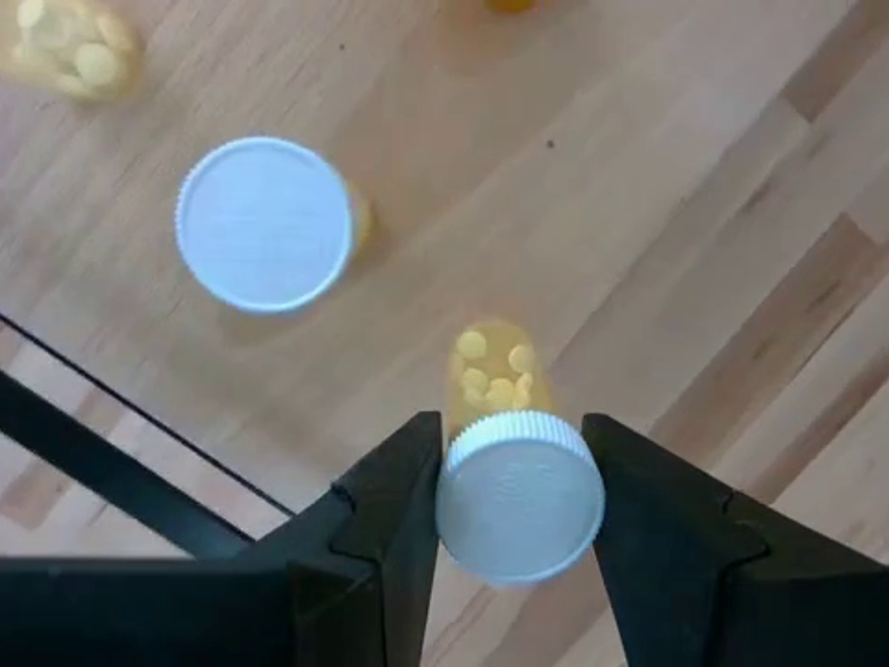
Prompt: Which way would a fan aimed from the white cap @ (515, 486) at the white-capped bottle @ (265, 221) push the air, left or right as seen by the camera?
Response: left

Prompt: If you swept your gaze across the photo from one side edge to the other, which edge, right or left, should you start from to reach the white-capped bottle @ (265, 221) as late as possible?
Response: right

